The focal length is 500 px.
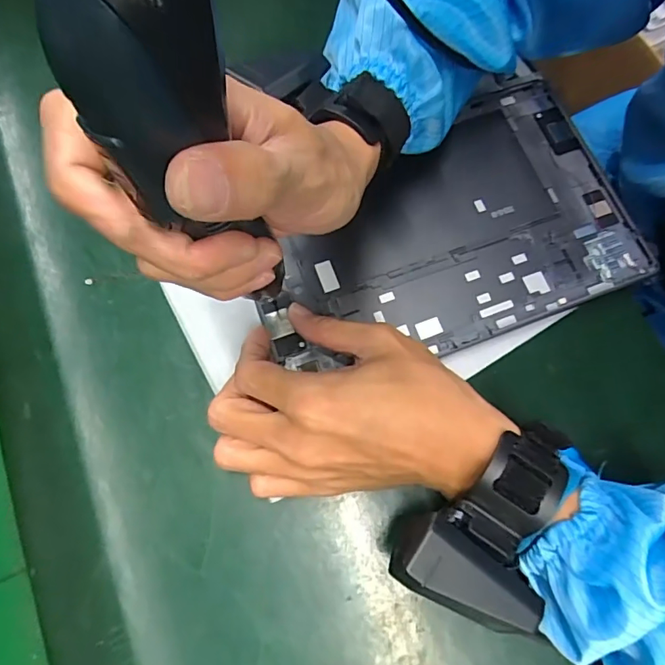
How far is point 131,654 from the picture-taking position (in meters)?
0.27

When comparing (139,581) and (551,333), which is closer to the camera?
(139,581)

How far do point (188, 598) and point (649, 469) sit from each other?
0.27 meters

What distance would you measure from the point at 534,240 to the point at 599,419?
120mm

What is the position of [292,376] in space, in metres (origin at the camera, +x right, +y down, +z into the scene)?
(-0.018, 0.020, 0.248)

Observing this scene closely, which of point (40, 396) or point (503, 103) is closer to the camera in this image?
point (40, 396)

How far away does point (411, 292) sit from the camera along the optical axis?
0.32 meters

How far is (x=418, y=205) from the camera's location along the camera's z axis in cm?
33.6

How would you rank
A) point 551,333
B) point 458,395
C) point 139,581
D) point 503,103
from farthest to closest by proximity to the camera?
point 503,103 > point 551,333 > point 139,581 > point 458,395

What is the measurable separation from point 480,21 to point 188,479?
315mm

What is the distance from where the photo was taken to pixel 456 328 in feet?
1.03

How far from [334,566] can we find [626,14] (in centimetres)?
35.1

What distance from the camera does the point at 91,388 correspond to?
0.996 ft

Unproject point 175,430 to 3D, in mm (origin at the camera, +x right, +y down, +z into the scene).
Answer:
(-90, 55, 303)

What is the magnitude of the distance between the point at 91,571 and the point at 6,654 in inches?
2.25

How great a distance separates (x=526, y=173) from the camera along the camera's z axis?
34.3cm

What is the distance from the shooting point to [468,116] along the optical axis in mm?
351

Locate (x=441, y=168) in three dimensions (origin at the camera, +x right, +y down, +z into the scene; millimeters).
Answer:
(78, -117, 342)

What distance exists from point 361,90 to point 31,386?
247 millimetres

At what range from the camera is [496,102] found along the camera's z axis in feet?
1.16

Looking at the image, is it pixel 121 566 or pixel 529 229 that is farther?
pixel 529 229

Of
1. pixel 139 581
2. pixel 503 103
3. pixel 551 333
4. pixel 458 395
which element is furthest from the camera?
pixel 503 103

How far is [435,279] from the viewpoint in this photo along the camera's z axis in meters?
0.32
